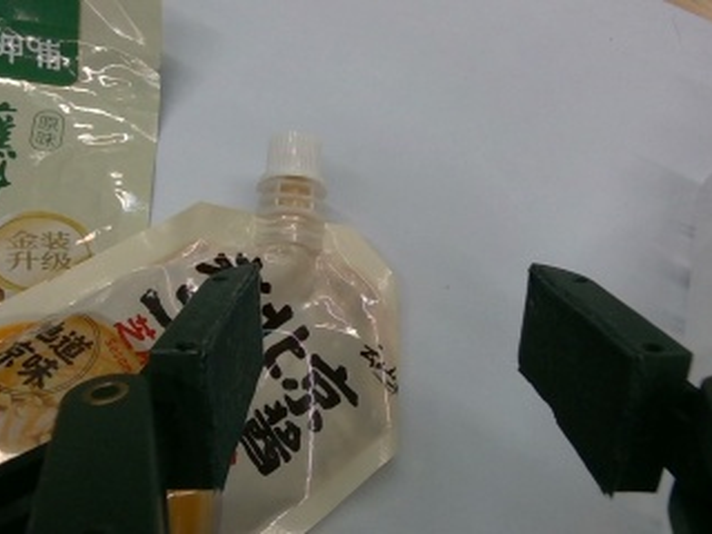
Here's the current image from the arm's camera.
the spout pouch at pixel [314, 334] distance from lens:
14.7 cm
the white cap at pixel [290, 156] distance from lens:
17.5 cm
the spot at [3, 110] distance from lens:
15.8 cm
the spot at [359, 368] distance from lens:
14.4 cm
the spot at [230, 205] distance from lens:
16.7 cm
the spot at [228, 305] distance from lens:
8.0 cm
